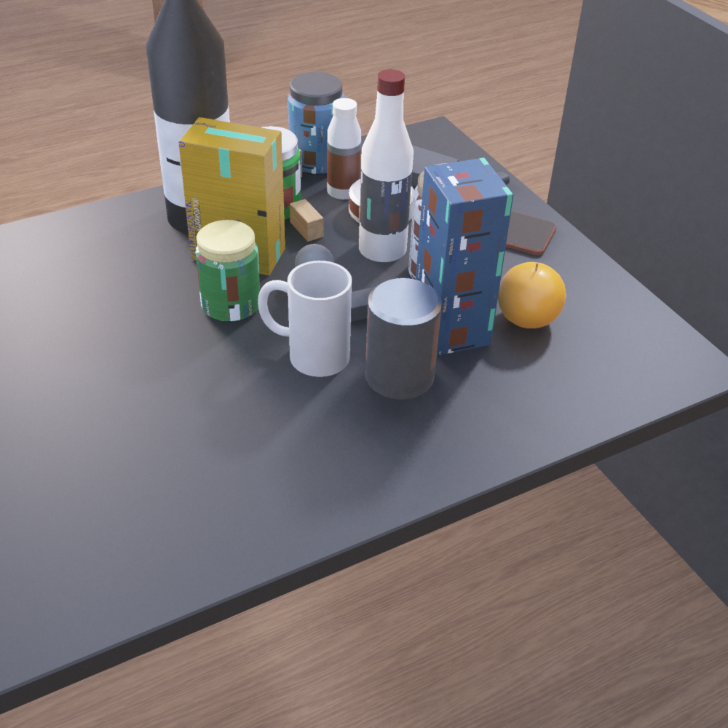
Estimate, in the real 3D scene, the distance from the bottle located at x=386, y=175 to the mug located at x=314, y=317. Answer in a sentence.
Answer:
I get 0.22m.
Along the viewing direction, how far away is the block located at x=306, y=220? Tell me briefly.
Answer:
Somewhere near 1.23m.
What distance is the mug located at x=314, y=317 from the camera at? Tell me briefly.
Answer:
Somewhere near 1.01m.
